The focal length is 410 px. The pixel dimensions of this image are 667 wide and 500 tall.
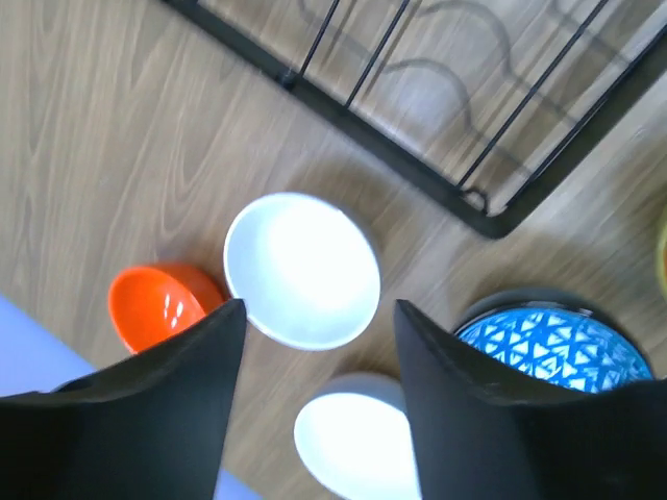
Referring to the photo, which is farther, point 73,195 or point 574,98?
point 73,195

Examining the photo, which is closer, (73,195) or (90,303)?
(73,195)

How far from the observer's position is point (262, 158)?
0.327m

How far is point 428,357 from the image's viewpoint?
92 mm

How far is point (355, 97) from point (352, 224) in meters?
0.097

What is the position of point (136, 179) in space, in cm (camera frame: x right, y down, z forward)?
(-18.6, -7.0, 37.7)

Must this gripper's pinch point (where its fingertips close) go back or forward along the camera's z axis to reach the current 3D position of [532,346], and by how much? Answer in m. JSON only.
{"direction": "forward", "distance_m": 0.073}

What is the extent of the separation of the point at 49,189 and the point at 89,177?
0.061 metres

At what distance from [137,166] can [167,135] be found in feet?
0.159

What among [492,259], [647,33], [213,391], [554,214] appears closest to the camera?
[213,391]

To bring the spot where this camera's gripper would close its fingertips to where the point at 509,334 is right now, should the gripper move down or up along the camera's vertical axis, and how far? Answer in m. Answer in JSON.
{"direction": "down", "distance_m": 0.027}

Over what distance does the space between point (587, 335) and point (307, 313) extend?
0.187 metres

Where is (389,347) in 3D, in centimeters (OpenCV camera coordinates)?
(4.6, 8.1, 35.6)

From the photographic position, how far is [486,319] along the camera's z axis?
24.2cm

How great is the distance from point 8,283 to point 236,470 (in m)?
0.368

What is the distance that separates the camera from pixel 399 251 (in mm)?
318

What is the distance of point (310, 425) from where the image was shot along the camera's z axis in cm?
34.1

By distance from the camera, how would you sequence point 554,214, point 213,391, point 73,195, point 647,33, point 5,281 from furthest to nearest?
point 5,281, point 73,195, point 554,214, point 647,33, point 213,391

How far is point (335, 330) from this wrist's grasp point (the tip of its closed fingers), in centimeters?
15.5

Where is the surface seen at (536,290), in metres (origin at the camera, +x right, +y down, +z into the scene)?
(0.125, 0.022, 0.254)

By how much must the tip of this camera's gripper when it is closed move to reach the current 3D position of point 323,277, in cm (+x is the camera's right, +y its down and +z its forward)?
(-0.4, -0.1, 17.8)

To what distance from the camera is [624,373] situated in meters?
0.212

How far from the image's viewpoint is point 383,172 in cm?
29.9

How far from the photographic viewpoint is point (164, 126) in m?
0.345

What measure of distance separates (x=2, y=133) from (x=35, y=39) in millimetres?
115

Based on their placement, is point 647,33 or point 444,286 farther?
point 444,286

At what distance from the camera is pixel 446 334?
0.346ft
